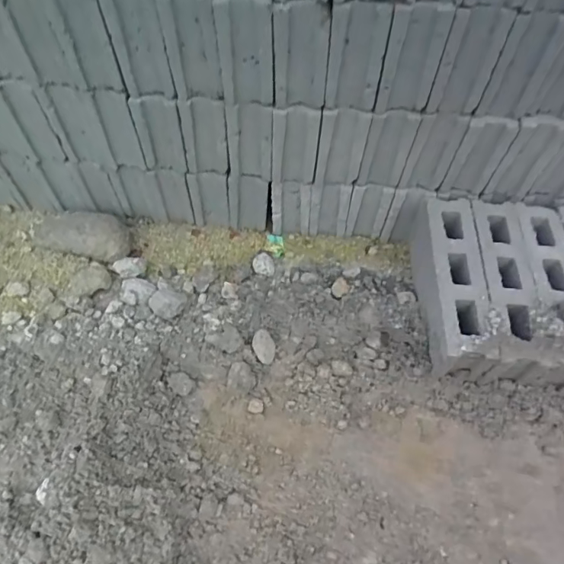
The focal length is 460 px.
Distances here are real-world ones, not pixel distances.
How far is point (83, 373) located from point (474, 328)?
829 mm

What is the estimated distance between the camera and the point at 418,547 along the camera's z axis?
0.87 metres

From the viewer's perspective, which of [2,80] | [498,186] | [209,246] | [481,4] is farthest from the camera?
[209,246]

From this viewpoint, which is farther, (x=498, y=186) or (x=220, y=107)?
(x=498, y=186)

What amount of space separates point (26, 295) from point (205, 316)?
0.47 meters

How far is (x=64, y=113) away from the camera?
995 mm

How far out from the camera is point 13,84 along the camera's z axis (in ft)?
3.12

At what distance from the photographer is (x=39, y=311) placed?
112.7 centimetres

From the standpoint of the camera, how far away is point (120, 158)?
3.579 feet

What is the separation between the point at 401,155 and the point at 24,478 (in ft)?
3.30

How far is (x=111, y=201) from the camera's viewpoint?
1232mm

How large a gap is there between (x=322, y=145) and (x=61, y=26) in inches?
21.19

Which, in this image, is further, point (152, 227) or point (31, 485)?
point (152, 227)

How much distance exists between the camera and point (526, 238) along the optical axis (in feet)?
3.43

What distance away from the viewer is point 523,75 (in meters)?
0.87

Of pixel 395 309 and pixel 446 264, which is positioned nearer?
pixel 446 264

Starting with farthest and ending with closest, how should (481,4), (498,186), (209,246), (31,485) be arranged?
(209,246)
(498,186)
(31,485)
(481,4)

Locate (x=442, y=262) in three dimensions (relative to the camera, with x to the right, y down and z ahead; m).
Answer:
(0.349, -0.042, 1.006)

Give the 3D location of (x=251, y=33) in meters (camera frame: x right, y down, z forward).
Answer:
(-0.052, -0.431, 0.802)

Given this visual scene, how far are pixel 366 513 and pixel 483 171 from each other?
2.530 feet

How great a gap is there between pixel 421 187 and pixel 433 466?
2.050 ft

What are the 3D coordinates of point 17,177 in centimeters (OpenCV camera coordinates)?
(-68.4, -26.9, 119.9)

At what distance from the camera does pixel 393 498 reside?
91.9cm
